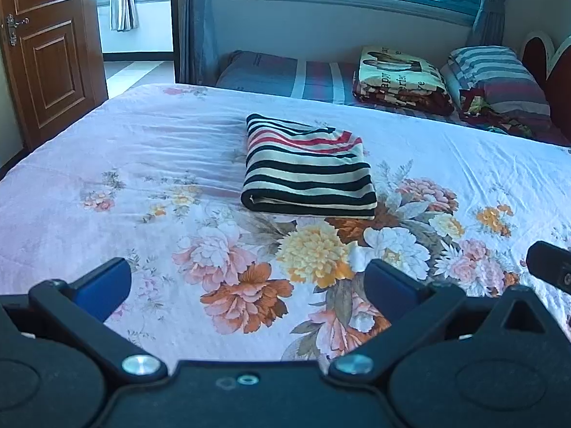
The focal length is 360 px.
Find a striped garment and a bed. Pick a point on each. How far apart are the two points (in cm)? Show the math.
Striped garment: pixel (307, 171), depth ≈ 60.2 cm
Bed: pixel (64, 196), depth ≈ 57.1 cm
Gap across the image ≈ 42.0 cm
Depth gap = 60.2 − 57.1 = 3.1 cm
Total distance = √(gap across the image² + depth gap²) = √(42.0² + 3.1²) = 42.1 cm
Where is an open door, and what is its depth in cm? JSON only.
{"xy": [45, 7], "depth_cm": 192.3}
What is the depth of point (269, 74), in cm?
196.6
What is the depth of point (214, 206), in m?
0.580
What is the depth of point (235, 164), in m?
0.693
